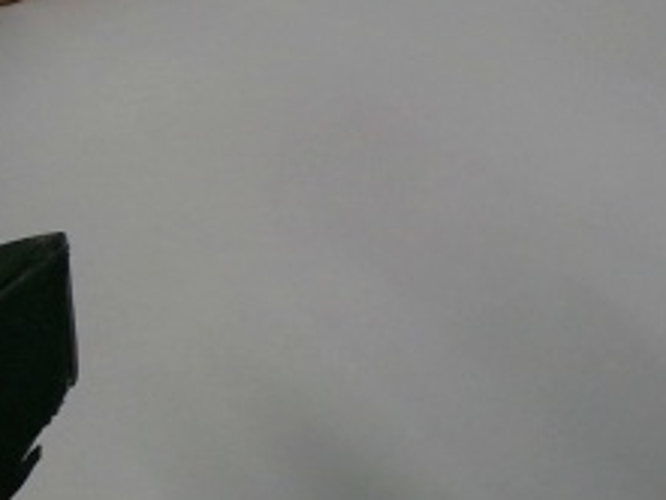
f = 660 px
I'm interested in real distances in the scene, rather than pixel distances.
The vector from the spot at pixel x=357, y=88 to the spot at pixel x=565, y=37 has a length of 9.1 cm.
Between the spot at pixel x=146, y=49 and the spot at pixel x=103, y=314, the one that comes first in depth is the spot at pixel x=103, y=314.
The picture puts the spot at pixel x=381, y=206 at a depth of 22.9 cm.
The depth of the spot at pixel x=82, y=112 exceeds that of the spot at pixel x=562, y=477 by 14.5 cm.
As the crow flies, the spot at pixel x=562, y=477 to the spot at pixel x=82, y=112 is 25.5 cm.
